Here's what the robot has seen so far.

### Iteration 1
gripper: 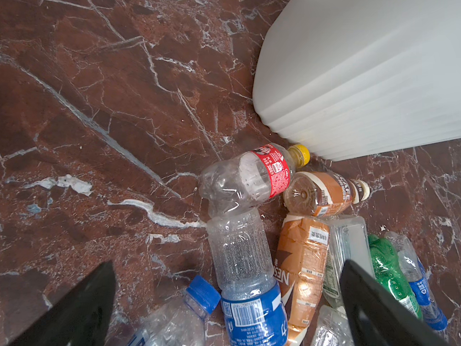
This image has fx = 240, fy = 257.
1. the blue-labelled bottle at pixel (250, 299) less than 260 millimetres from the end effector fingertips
Yes

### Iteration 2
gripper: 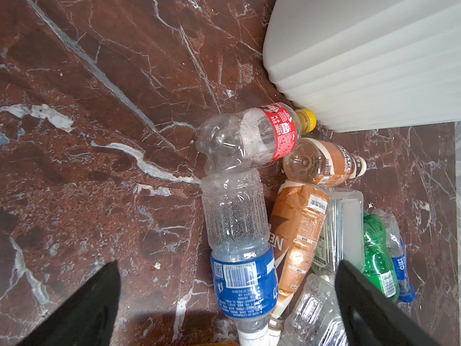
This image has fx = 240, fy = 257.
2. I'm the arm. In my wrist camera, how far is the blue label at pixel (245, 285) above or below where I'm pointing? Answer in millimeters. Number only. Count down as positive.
+115
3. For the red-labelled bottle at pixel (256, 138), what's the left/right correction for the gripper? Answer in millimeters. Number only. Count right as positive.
+32
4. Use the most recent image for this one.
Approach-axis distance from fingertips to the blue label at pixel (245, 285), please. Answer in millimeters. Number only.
74
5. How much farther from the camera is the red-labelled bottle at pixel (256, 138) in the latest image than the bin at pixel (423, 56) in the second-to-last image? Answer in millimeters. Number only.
60

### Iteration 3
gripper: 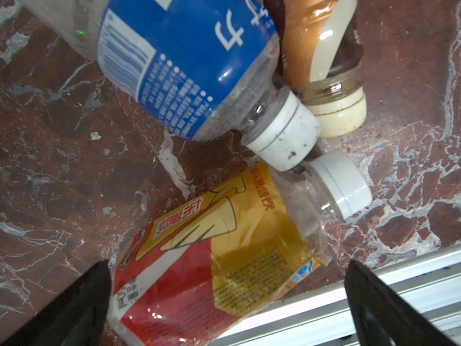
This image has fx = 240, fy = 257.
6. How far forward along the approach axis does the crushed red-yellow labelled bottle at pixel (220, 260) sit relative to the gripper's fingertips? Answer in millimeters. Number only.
8

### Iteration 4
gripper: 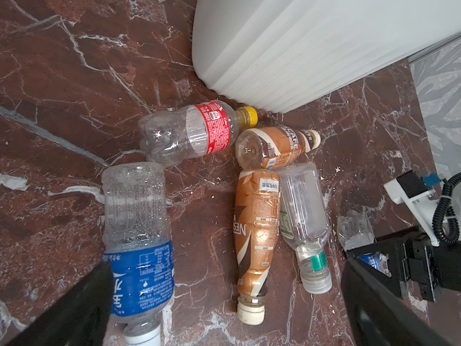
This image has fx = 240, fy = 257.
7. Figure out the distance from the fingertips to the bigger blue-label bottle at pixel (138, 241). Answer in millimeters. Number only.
148

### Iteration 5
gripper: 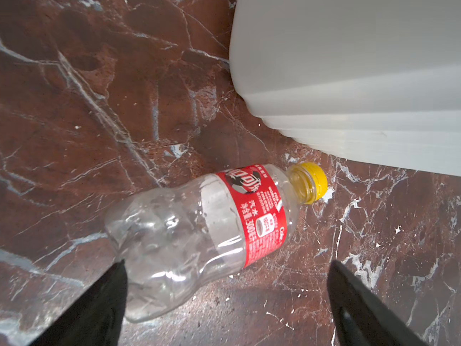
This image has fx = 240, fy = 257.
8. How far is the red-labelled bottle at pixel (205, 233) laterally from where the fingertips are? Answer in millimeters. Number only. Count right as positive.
-11
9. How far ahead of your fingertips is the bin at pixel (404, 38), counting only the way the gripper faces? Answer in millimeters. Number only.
22
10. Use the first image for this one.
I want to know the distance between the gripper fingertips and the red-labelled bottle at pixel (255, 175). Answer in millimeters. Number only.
180
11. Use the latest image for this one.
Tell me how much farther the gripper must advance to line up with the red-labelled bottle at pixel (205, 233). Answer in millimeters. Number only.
31
